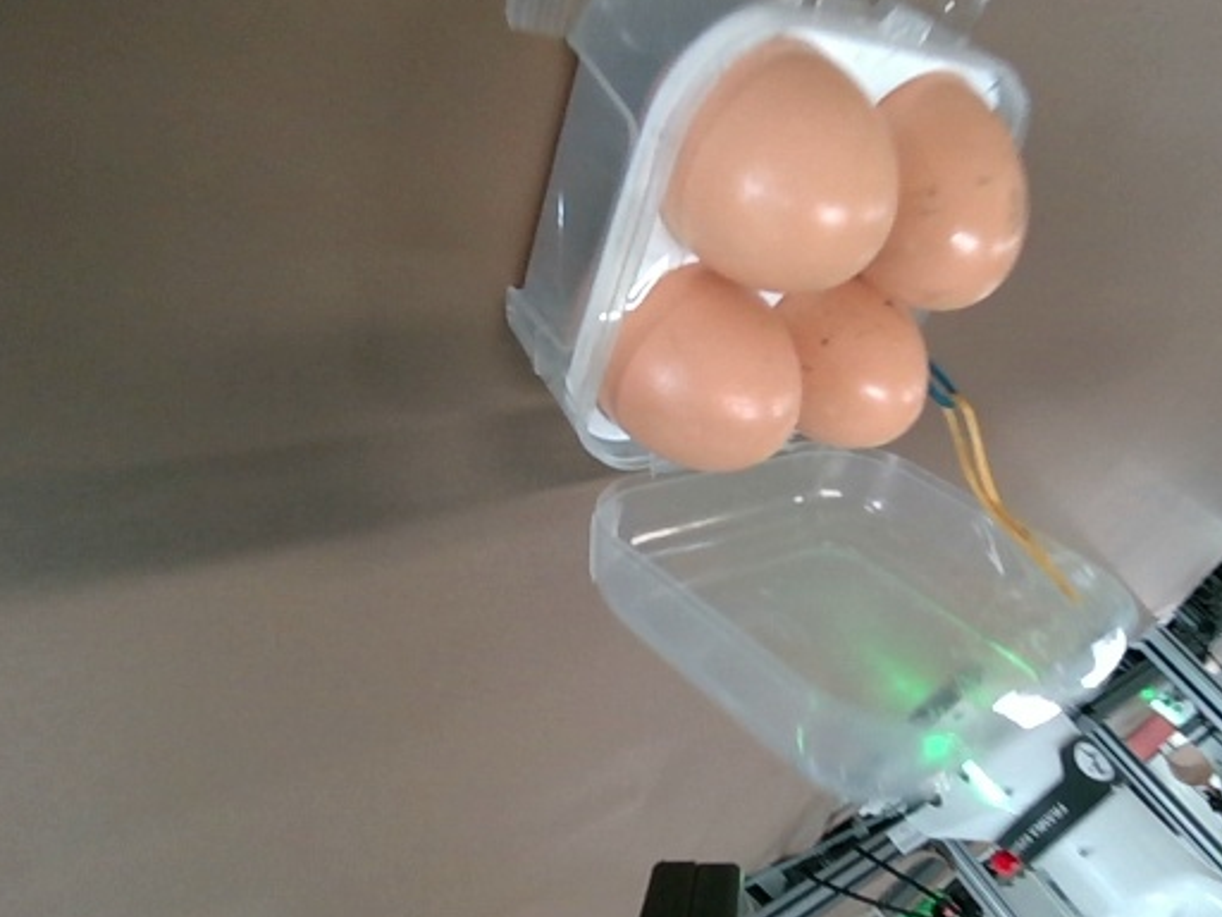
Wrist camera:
the egg near (x=784, y=175) depth = 15.6 cm
the egg near (x=784, y=175)_width = 4.0 cm
